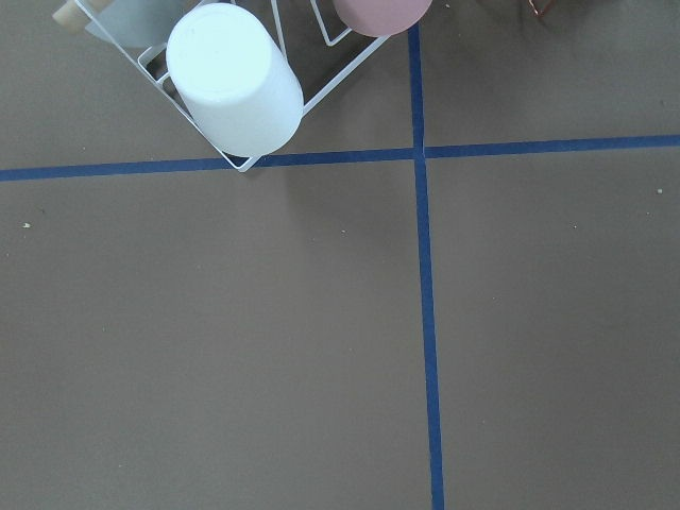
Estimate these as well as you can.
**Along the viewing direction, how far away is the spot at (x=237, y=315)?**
Close to 421 mm.

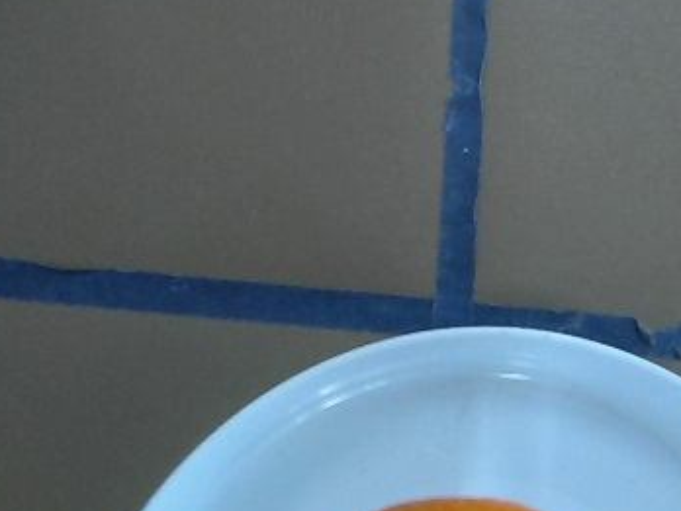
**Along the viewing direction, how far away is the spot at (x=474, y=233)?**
Close to 221 mm.

